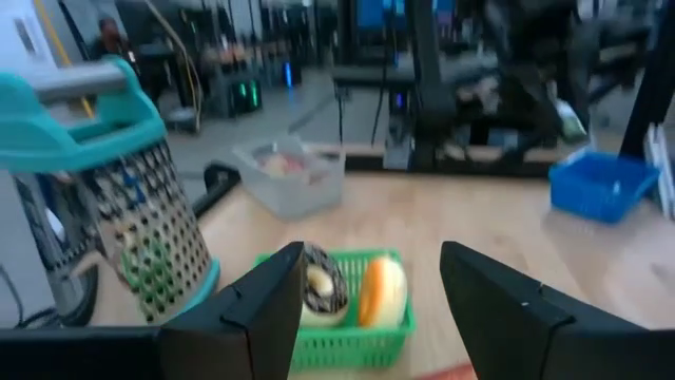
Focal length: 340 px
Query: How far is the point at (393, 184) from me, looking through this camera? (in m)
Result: 0.655
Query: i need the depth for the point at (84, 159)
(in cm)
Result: 24.9
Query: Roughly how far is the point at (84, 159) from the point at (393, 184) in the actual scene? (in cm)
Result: 49.9
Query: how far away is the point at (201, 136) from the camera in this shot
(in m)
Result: 3.966
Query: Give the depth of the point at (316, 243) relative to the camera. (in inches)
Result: 19.2
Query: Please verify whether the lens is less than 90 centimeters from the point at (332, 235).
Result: yes
